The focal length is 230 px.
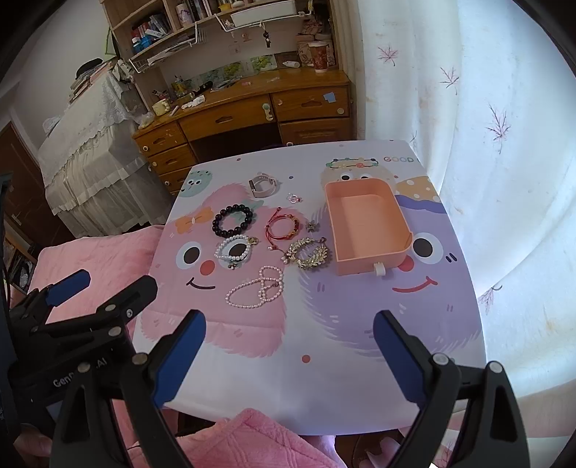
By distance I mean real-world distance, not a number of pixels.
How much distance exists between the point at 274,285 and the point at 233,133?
0.94 m

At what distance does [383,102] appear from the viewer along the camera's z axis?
1.749 feet

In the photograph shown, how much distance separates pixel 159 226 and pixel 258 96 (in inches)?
27.24

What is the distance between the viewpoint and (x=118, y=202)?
1.29 m

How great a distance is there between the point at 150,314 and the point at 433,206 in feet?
2.10

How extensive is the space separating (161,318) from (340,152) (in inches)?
22.89

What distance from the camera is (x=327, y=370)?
0.903 ft

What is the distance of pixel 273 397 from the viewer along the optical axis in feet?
0.86

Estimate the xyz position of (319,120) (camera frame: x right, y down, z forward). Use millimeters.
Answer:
(145, -530, 945)

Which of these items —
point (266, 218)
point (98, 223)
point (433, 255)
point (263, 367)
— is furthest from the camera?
point (98, 223)

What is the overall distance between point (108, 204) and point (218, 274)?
1.52m

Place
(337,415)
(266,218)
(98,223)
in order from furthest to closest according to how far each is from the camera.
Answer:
(98,223)
(266,218)
(337,415)

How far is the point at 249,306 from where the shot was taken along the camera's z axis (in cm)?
35.5

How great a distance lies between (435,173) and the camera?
42.9cm

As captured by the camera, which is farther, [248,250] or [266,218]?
[266,218]

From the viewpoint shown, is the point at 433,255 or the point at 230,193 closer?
the point at 433,255

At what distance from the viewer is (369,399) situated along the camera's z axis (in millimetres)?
236

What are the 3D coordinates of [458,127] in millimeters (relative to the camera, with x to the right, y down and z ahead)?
(277, -181, 255)

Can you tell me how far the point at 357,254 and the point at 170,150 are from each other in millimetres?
1195

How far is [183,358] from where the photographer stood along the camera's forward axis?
0.265 feet

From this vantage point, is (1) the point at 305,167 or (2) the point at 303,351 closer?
(2) the point at 303,351

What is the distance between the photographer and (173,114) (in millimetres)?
956

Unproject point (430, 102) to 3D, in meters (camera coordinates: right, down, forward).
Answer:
(0.296, -0.284, 0.340)
